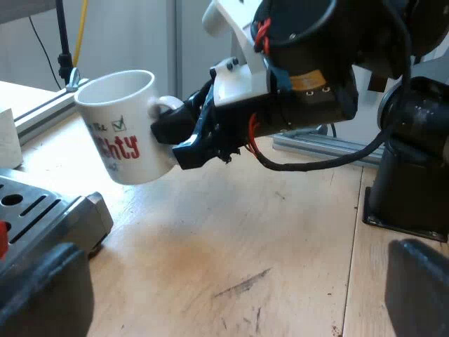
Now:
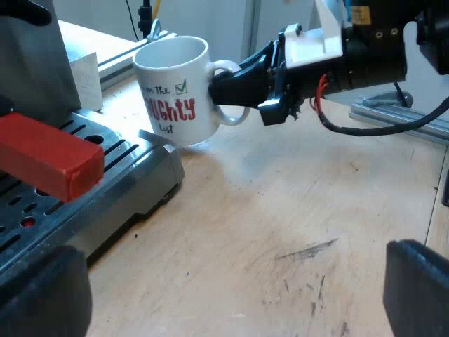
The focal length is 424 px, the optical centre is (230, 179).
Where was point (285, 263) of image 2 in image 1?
[221, 301]
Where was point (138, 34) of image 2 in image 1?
[60, 82]
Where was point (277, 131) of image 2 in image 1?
[204, 170]
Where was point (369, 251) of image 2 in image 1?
[300, 277]
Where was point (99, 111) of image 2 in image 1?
[20, 166]
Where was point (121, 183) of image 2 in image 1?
[44, 242]
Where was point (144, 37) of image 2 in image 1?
[65, 86]
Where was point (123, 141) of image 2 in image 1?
[44, 197]
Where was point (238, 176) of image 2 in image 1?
[169, 218]
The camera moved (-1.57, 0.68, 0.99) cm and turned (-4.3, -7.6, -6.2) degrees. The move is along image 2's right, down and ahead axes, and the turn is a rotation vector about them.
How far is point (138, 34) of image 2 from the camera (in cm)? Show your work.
Same point in image 1: (60, 82)
Lens distortion: small
Without the rotation = (60, 82) rotated by (4.3, 7.6, 6.2) degrees = (132, 38)
Shift in x = 132 - 138 = -6 px, too small to triangulate
Estimated depth ~ 118.5 cm
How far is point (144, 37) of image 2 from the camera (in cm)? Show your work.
Same point in image 1: (65, 86)
Lens distortion: small
Without the rotation = (65, 86) rotated by (4.3, 7.6, 6.2) degrees = (136, 42)
Shift in x = 136 - 144 = -8 px, too small to triangulate
Estimated depth ~ 114.5 cm
